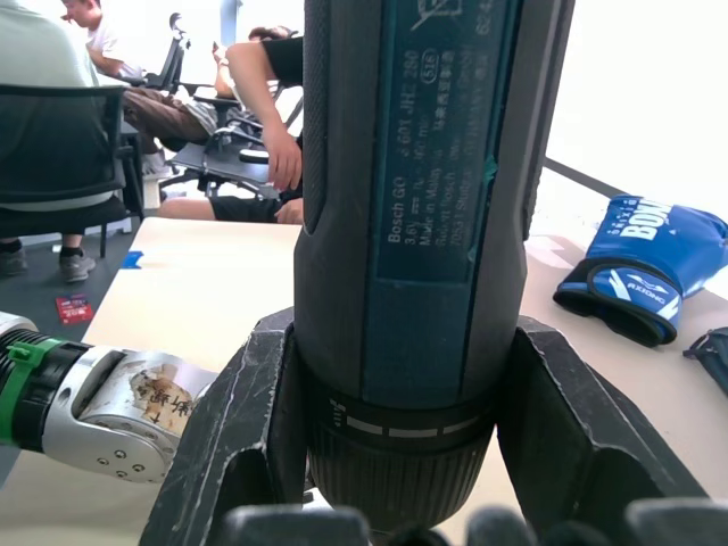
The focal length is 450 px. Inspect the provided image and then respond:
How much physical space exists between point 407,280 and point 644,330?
0.513m

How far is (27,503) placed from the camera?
0.789ft

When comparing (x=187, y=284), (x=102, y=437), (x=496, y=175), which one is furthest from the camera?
(x=187, y=284)

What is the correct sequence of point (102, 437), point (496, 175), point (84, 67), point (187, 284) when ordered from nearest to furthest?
point (496, 175)
point (102, 437)
point (187, 284)
point (84, 67)

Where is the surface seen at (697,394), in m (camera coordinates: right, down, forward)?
(0.301, 0.115, 0.410)

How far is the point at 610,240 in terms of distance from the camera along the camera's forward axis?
1.901 feet

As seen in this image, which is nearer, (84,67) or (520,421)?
(520,421)

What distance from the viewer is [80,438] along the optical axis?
20.4 cm

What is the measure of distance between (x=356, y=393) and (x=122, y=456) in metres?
0.188

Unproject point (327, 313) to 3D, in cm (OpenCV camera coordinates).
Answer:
(-0.6, 0.7, 6.6)

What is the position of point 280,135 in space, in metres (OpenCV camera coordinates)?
(-0.169, -0.258, 0.876)

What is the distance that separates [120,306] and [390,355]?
404mm

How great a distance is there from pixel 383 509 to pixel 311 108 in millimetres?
67

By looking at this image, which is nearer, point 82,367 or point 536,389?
point 536,389

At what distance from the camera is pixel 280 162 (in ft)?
2.843

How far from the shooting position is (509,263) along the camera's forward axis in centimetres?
6.4

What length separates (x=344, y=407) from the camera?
71 millimetres

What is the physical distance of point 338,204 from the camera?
0.060 metres

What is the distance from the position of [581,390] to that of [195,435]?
0.053 m

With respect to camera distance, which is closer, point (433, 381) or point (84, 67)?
point (433, 381)

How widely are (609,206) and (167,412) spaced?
627 mm

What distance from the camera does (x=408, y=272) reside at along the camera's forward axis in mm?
61

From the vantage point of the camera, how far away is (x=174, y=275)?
46.1cm
